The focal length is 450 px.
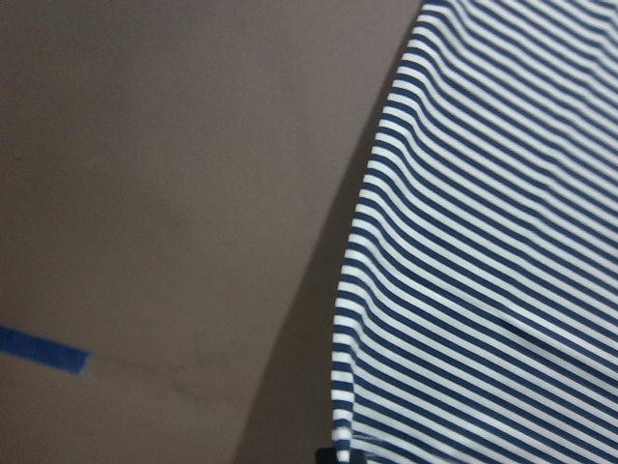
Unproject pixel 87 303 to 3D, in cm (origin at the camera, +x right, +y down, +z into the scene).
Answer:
(-9.0, 2.8, 18.1)

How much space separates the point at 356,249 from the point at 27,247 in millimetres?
132

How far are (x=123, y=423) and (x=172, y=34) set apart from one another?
0.527ft

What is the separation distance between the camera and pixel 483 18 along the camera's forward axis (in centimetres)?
20.9

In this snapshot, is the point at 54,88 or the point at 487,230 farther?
the point at 487,230

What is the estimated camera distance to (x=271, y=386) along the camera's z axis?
18.8 cm

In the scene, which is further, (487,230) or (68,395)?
(487,230)

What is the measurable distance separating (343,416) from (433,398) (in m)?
0.057

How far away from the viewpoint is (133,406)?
0.182m

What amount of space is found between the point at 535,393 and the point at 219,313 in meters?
0.152

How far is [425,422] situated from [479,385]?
0.031 metres

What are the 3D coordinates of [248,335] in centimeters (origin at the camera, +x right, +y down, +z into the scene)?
(-2.5, 4.2, 18.7)

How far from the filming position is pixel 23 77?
179 mm

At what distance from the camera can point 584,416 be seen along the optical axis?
21.5cm

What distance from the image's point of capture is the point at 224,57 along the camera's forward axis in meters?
0.188

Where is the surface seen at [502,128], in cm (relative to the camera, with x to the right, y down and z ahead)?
(9.2, -5.1, 21.4)

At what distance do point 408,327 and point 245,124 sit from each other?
0.112m

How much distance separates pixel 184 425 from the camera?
0.604ft

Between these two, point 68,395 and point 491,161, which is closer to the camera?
point 68,395

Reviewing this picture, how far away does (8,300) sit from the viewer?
17.8 centimetres

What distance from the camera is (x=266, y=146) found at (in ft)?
0.621
